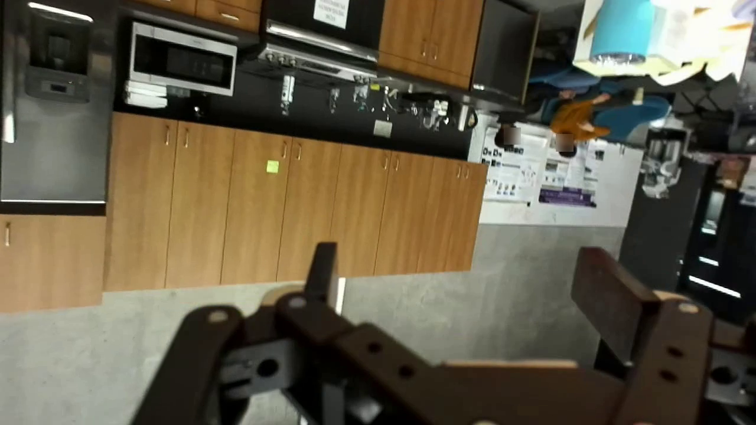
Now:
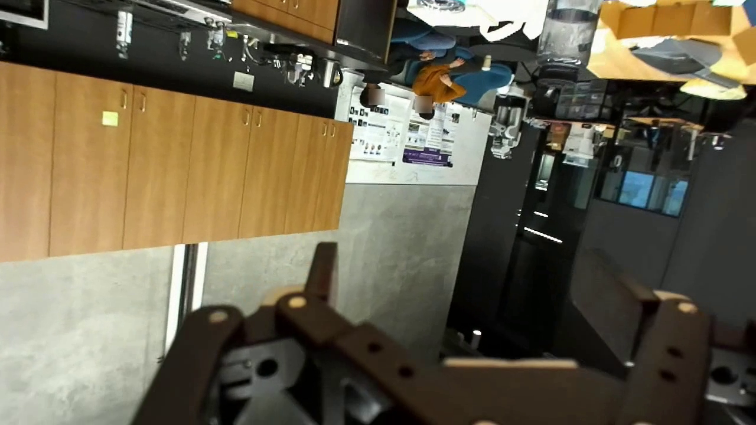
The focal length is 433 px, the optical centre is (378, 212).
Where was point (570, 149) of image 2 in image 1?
[749, 186]
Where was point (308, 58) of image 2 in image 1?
[444, 104]
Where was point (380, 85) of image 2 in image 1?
[515, 124]
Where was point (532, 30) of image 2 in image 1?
[717, 70]
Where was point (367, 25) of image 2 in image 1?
[503, 68]
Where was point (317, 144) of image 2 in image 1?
[451, 186]
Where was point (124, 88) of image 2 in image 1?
[285, 140]
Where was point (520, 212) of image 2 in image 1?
[682, 259]
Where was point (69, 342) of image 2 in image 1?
hidden
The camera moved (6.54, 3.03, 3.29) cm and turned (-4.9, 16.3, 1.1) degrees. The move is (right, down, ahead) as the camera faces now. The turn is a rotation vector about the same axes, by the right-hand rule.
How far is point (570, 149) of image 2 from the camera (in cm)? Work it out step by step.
Same point in image 1: (749, 186)
Lens distortion: small
Corrected for the turn = (749, 186) rotated by (4.9, -16.3, -1.1) degrees = (575, 151)
Disparity in x = 575 - 570 = 5 px, too small to triangulate
Depth by eye ~ 531.9 cm
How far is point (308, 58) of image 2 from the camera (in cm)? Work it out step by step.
Same point in image 1: (444, 104)
Lens distortion: small
Corrected for the turn = (444, 104) rotated by (4.9, -16.3, -1.1) degrees = (317, 64)
Disparity in x = 317 - 308 = 9 px, too small to triangulate
Depth by eye ~ 338.2 cm
